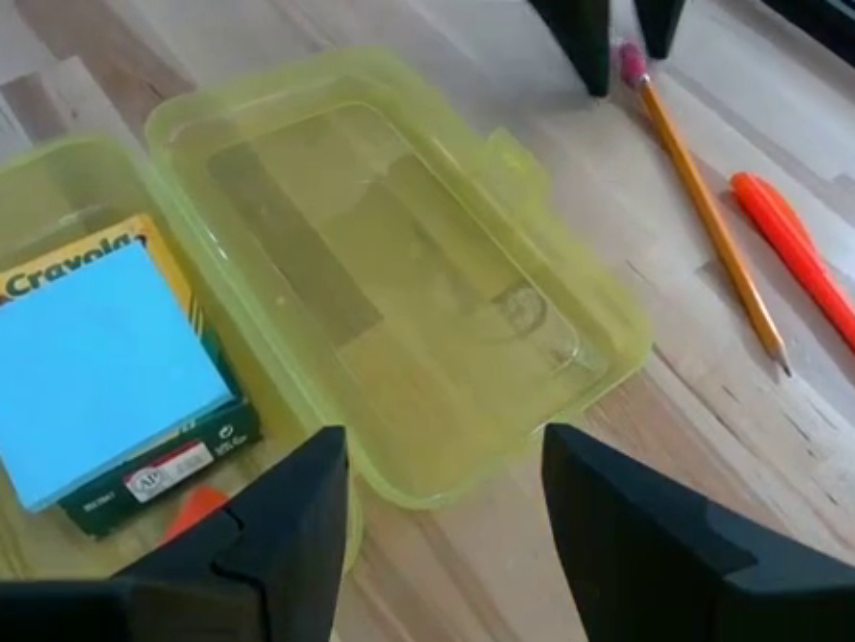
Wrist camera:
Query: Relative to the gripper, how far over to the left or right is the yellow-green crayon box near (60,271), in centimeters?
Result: 14.3 cm left.
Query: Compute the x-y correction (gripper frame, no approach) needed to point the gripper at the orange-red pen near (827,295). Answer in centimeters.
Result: 19.0 cm right, then 2.3 cm down.
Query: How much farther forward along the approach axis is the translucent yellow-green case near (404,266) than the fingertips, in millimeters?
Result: Roughly 190 mm.
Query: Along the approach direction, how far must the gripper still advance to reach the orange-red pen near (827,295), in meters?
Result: Roughly 0.181 m.
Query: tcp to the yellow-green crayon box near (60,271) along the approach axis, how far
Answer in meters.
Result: Roughly 0.145 m.
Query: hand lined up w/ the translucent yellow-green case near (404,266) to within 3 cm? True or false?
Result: True.
